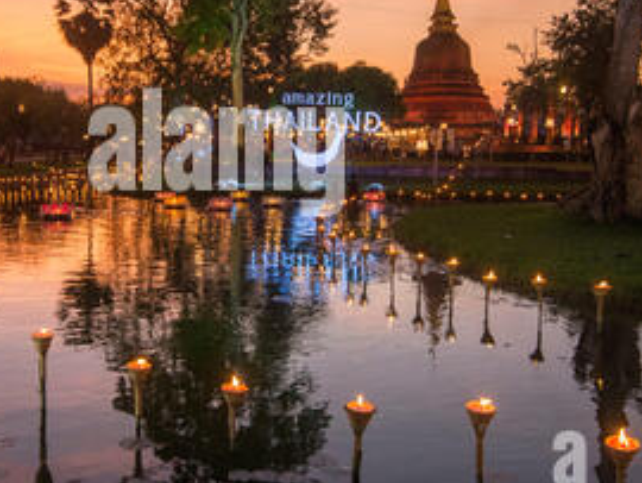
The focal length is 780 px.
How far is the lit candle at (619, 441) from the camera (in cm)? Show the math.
Edge pixels: (610, 433), (634, 454)
Physical size ≈ 24.9 cm
Size in pixels = √((634 - 610)² + (454 - 433)²) = 32 px
Depth = focal length · physical size / size in pixels = 780 · 24.9 / 32 = 606.9 cm
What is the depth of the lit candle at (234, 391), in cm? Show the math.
Edge pixels: (234, 373), (234, 409)
Physical size ≈ 33.2 cm
Size in pixels = 409 - 373 = 36 px
Depth = focal length · physical size / size in pixels = 780 · 33.2 / 36 = 719.3 cm
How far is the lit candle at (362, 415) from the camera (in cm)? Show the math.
Edge pixels: (373, 402), (351, 427)
Physical size ≈ 28.0 cm
Size in pixels = √((373 - 351)² + (427 - 402)²) = 33 px
Depth = focal length · physical size / size in pixels = 780 · 28.0 / 33 = 661.8 cm
